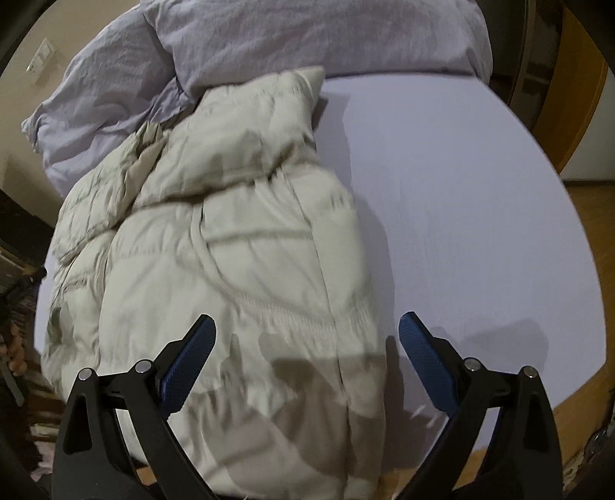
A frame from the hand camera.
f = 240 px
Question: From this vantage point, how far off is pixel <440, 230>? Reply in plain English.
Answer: Roughly 17.3 cm from the viewpoint.

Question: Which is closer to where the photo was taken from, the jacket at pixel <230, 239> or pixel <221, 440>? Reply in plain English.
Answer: Pixel <221, 440> is closer to the camera.

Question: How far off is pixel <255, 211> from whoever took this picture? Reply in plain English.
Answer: The depth is 17.2 cm.

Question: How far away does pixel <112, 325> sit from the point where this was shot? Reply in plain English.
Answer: Roughly 15.2 cm from the viewpoint.

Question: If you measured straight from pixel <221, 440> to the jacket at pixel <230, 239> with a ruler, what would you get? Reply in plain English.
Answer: The distance is about 14.1 cm.

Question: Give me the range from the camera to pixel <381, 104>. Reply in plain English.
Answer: About 26.2 cm from the camera.

